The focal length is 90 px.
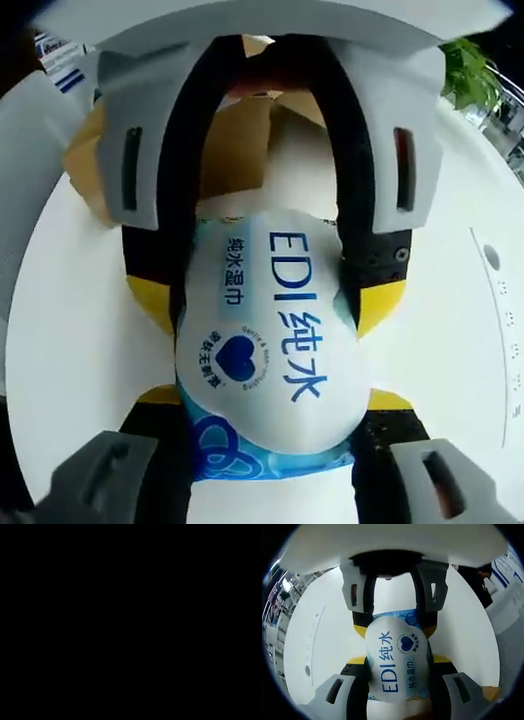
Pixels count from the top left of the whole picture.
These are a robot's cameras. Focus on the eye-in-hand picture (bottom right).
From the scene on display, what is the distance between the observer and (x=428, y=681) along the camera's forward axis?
71 mm

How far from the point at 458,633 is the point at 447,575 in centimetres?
23.6

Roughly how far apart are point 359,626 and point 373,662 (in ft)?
0.159

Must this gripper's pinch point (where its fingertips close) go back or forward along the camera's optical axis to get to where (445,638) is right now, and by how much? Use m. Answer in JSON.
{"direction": "forward", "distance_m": 0.027}

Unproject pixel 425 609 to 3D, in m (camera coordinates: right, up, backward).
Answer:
(0.029, 0.010, -0.085)

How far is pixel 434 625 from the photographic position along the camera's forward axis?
99 mm

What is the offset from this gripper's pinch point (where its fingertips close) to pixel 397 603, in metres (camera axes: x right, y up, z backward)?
(0.004, 0.087, -0.081)

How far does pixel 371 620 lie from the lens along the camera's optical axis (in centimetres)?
10.5

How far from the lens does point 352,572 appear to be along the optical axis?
0.062m

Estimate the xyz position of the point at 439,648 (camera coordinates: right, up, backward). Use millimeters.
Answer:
(82, -57, -144)

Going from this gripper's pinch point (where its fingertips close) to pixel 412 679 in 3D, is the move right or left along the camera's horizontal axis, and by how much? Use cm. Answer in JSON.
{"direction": "right", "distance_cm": 1.8}

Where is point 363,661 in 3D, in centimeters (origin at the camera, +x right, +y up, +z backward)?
(-3.7, -4.8, -8.4)

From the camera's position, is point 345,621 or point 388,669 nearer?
point 388,669

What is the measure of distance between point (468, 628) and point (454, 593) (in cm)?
11.4

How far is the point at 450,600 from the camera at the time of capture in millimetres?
199

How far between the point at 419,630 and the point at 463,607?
0.187 m

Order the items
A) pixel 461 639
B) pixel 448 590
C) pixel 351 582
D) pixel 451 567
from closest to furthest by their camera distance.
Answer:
1. pixel 351 582
2. pixel 461 639
3. pixel 448 590
4. pixel 451 567

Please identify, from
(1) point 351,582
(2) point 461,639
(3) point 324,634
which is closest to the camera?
(1) point 351,582

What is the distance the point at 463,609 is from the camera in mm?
182

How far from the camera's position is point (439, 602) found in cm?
7.9

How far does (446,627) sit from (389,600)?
149 millimetres

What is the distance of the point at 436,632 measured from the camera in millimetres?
161

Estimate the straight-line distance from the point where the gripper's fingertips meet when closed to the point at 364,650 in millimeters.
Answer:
69

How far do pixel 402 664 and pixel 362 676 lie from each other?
4.1 cm

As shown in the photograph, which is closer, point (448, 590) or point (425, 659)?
point (425, 659)

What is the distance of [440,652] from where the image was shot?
140 millimetres

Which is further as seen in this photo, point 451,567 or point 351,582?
point 451,567
